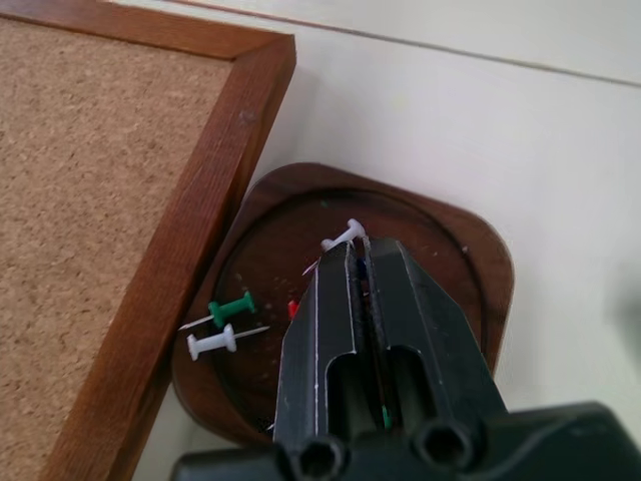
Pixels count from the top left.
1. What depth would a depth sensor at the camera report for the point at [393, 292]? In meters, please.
0.072 meters
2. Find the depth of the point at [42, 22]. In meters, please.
0.159 meters
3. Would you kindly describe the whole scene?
A dark gripper reaches over a brown wooden dish holding a few push pins. A wood-framed cork board lies to the left, and both rest on a white surface.
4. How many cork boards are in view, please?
One cork board.
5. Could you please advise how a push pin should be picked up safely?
By its plastic head, avoiding the point.
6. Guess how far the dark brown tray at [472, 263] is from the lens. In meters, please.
0.129 meters
